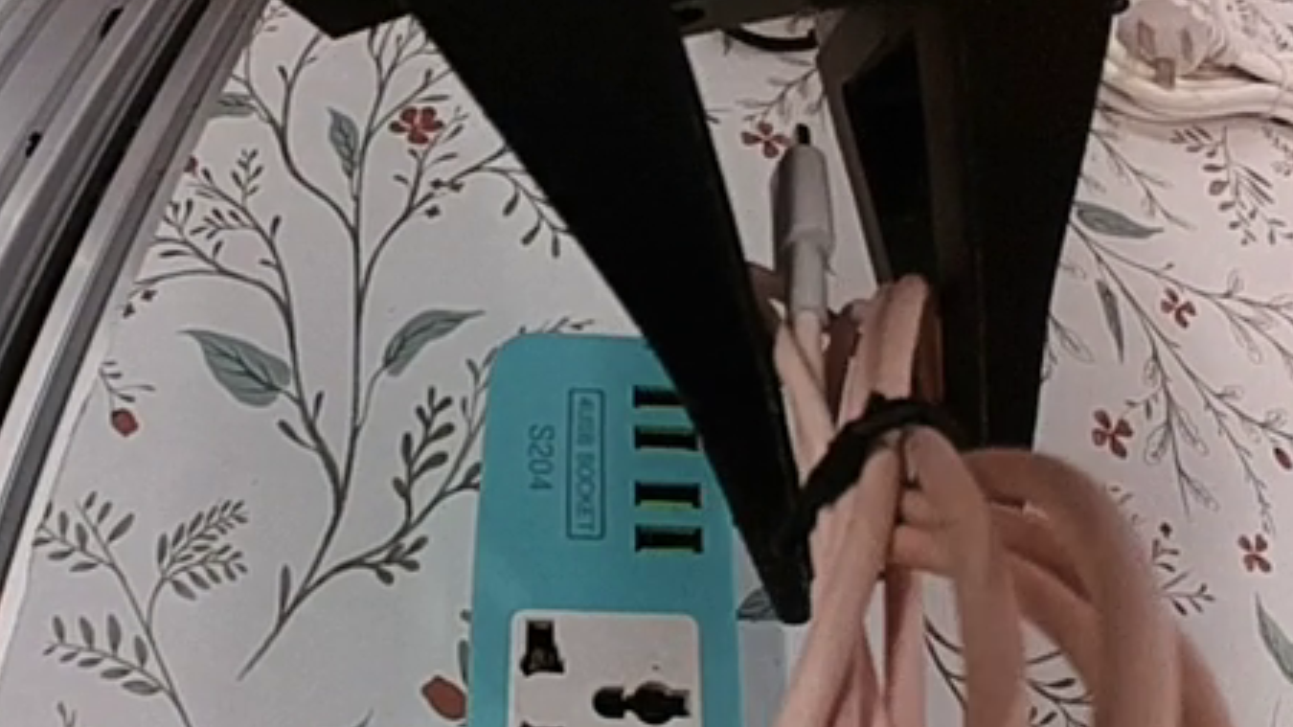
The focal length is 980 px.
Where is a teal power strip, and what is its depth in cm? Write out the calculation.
Pixel: (607, 699)
Opposite edges: (473, 621), (737, 632)
Span in pixels = √((737 − 473)² + (632 − 621)²) = 264 px
Real span ≈ 4.8 cm
Depth = focal length × real span ÷ span in pixels = 980 × 4.8 ÷ 264 = 17.8 cm
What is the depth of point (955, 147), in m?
0.084
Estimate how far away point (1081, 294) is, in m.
0.270
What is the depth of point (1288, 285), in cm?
28.7
